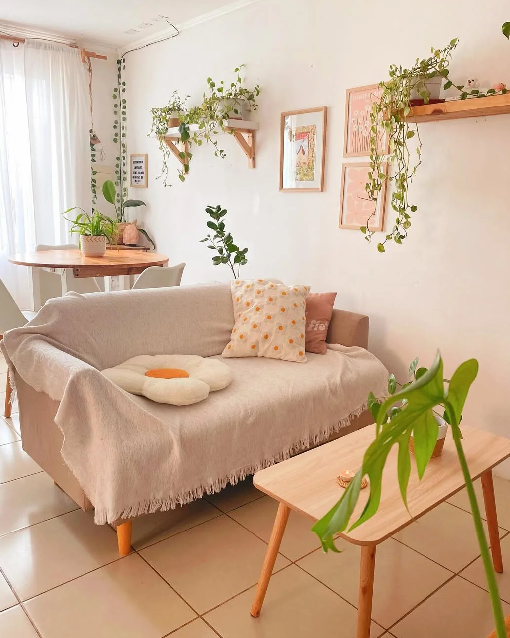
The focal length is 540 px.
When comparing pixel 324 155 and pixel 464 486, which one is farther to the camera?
pixel 324 155

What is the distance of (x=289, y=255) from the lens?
334cm

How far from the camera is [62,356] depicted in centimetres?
192

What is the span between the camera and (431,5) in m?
2.46

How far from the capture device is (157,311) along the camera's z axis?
258 centimetres

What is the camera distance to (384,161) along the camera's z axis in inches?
107

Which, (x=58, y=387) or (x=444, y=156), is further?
(x=444, y=156)

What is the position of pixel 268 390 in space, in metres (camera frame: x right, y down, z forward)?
(0.05, 0.30, 2.22)

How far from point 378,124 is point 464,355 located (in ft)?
3.96

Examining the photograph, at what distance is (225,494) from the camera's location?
7.55 ft

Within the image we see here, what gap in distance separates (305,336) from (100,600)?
151cm

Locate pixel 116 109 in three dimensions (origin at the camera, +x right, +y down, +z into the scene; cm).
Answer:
(-122, -183, 469)

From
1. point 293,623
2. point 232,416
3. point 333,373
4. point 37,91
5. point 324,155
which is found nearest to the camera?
point 293,623

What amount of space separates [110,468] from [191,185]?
276 centimetres

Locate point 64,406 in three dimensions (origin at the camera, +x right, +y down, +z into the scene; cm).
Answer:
(-62, 28, 175)

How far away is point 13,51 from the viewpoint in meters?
4.06

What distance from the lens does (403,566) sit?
1.87 meters

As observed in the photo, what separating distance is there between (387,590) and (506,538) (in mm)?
606

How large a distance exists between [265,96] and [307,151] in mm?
530

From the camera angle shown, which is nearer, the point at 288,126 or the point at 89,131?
the point at 288,126

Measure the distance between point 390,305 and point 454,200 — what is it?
63cm

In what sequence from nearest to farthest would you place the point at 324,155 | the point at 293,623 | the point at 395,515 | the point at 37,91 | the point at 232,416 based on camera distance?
the point at 395,515
the point at 293,623
the point at 232,416
the point at 324,155
the point at 37,91

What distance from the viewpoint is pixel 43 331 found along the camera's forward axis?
217cm
